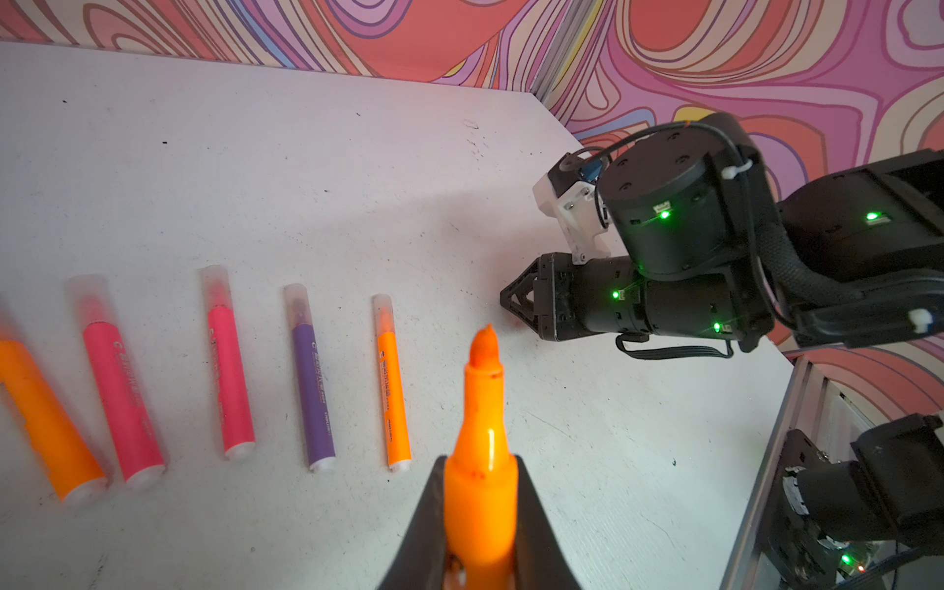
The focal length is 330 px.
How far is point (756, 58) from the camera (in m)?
0.525
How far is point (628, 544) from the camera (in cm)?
26.2
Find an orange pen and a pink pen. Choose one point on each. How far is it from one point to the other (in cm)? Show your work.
Orange pen: pixel (480, 478), depth ~ 6.4 cm
Pink pen: pixel (86, 287), depth ~ 21.5 cm
Gap in the image plane ~ 25.6 cm
Depth gap = 21.5 - 6.4 = 15.1 cm
Straight-line distance = sqrt(gap in the image plane**2 + depth gap**2) = sqrt(25.6**2 + 15.1**2) = 29.7 cm
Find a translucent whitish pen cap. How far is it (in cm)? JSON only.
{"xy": [296, 293], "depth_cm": 26.9}
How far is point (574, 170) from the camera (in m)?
0.281
